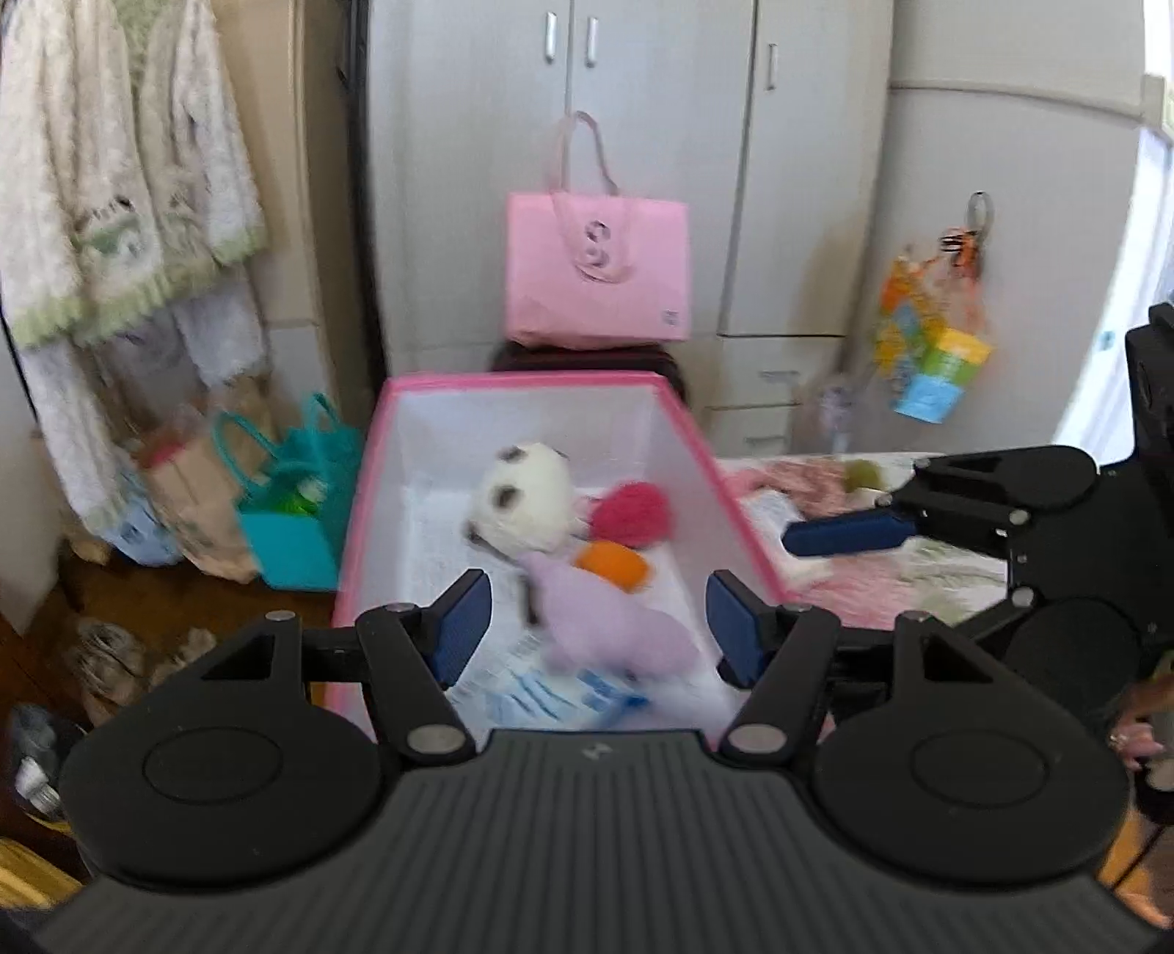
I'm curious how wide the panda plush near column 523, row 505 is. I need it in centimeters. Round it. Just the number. 7
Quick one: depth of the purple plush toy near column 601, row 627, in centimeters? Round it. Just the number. 28
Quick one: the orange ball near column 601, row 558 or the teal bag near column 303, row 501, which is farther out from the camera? teal bag
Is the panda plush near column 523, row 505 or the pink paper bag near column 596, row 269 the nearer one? panda plush
